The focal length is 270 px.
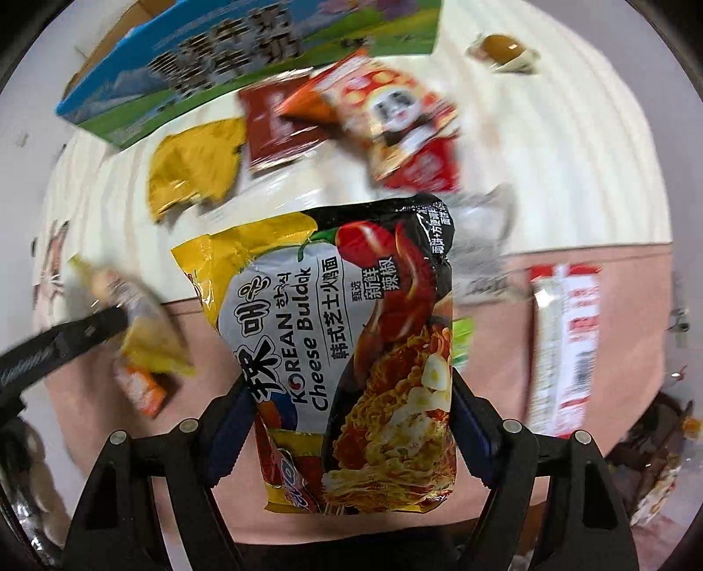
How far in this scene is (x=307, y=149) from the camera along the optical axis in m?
0.19

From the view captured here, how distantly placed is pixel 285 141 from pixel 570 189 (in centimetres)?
25.0

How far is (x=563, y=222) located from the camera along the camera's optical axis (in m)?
0.17

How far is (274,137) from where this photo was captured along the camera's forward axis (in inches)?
7.54

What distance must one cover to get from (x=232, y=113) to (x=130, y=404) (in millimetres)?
324

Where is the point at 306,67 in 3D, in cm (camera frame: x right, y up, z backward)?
(-4.2, 22.2, -19.3)

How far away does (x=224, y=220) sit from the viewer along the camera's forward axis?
199 millimetres

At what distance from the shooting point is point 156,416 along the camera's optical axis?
0.21m

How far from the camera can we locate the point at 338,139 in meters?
0.19

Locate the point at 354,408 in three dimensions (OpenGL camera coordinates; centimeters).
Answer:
(0.1, -3.5, -8.0)

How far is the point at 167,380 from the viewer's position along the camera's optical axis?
210mm

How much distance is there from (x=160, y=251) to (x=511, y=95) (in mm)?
359

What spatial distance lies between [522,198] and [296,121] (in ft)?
0.63

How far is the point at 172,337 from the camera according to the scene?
0.20 m
